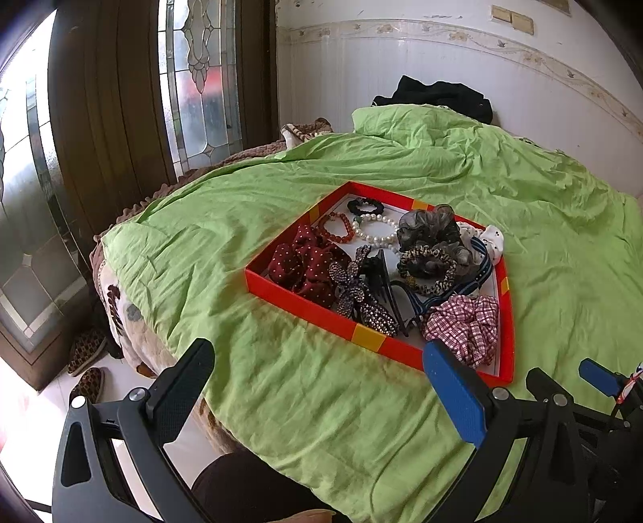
Not the pixel distance, the real one: how far is point 469,370 from point 502,246, in millimeters? Leave out the unit.
288

Camera distance of point 317,115, in millimeters? Leave out the unit.
1041

How far back from the lens is point 284,415, in millimeters? Leave out the unit.
163

How far is point 476,234 away from point 287,155, in millimeters? Leave out the unit.
430

